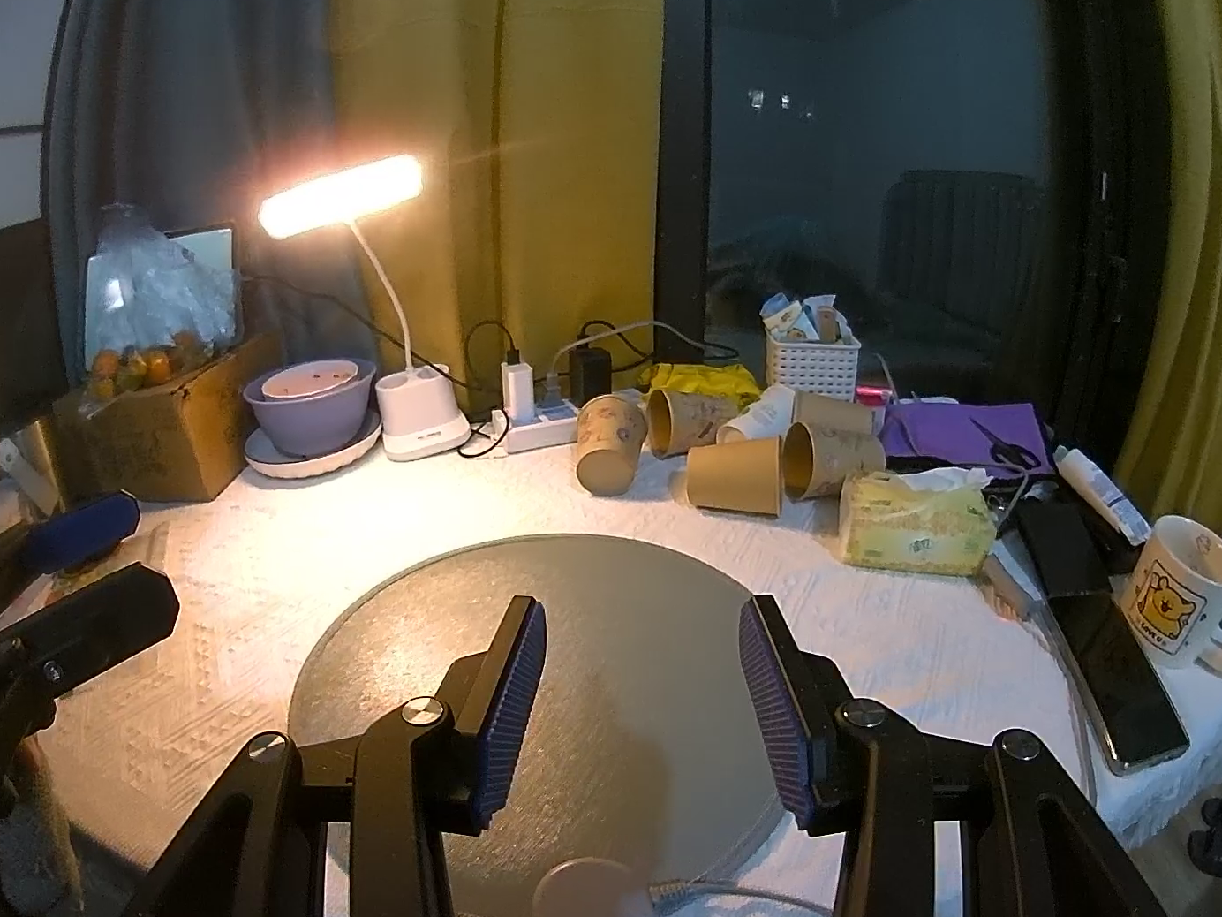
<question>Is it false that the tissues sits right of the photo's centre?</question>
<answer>No.</answer>
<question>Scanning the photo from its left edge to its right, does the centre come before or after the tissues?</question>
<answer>Before.</answer>
